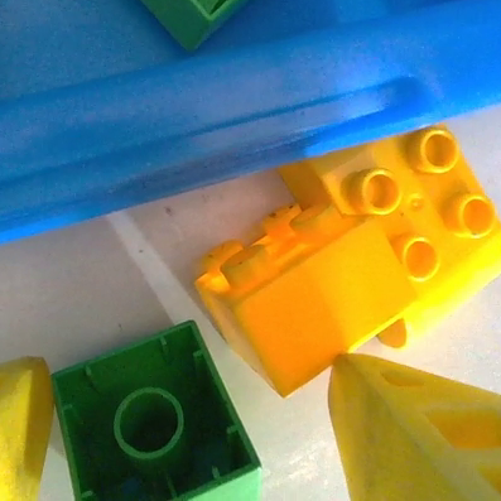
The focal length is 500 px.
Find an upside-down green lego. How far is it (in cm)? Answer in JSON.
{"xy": [157, 425], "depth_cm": 9.6}
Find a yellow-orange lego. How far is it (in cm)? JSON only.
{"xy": [359, 260], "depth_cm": 9.7}
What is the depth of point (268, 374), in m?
0.091
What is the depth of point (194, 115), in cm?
6.4
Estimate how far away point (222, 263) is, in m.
0.105
